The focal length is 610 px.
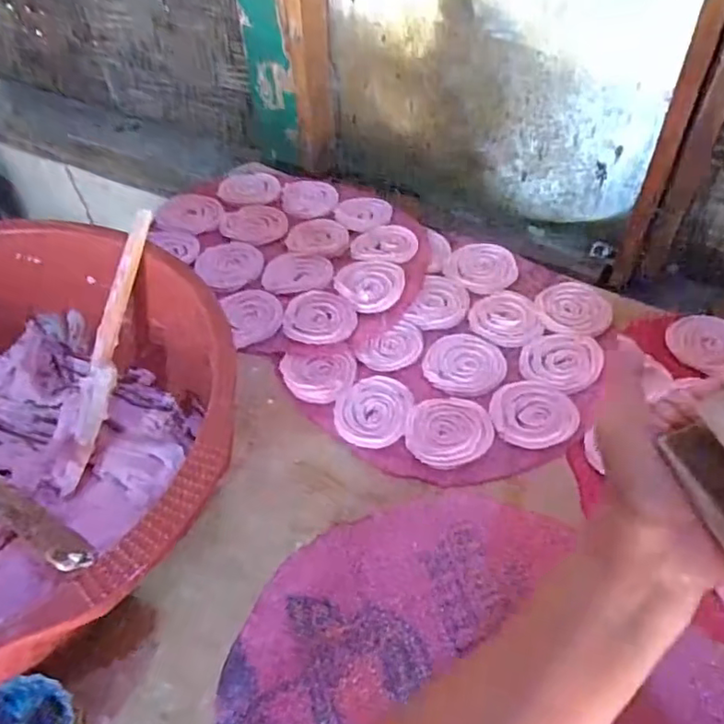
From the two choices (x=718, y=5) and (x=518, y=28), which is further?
(x=518, y=28)

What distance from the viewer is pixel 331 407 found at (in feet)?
1.845

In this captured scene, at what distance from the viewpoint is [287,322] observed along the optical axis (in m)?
0.620

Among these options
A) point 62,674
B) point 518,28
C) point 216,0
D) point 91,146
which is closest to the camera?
point 62,674

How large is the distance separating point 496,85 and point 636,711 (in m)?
0.680

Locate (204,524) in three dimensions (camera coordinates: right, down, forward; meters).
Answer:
(-0.125, 0.130, 0.483)

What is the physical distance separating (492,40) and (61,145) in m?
0.927

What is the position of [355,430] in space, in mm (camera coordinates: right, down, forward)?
(-6, 62, 544)

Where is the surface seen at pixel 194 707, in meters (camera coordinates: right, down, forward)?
(-0.111, 0.230, 0.403)

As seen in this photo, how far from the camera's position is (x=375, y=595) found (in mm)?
449

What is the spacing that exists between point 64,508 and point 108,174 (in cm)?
93.0

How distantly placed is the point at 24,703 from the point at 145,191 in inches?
39.56

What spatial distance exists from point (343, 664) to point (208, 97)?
3.370ft

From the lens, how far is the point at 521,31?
27.54 inches

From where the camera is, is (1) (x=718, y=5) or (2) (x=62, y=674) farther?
(1) (x=718, y=5)

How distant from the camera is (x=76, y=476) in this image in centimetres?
47.7

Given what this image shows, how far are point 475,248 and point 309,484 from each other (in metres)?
0.361

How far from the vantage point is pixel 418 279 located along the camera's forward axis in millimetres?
671

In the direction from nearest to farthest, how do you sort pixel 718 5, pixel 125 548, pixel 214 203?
pixel 125 548 → pixel 718 5 → pixel 214 203

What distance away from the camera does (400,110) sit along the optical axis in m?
0.849

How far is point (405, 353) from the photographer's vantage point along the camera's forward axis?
0.613 m

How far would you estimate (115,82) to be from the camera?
1166mm
